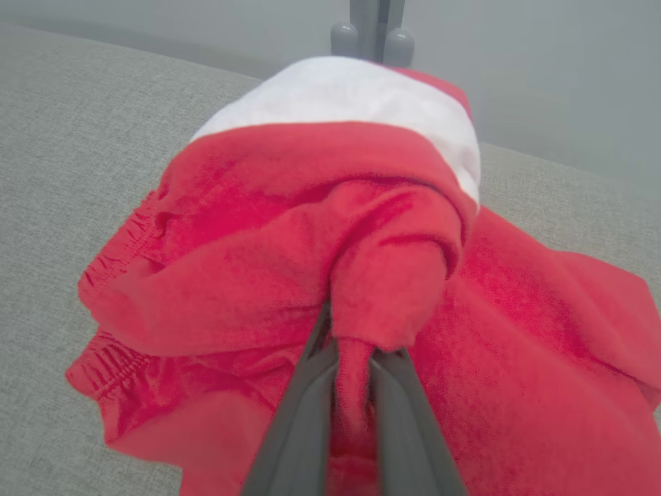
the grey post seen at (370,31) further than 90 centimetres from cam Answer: nope
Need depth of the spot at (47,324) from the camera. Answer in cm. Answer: I'd estimate 17.3 centimetres.
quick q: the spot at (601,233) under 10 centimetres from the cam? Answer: nope
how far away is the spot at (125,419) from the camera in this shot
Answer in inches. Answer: Roughly 5.1 inches.
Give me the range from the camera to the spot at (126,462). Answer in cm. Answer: That's 14.7 centimetres.
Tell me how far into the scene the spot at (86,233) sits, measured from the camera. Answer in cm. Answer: Close to 19.5 centimetres.
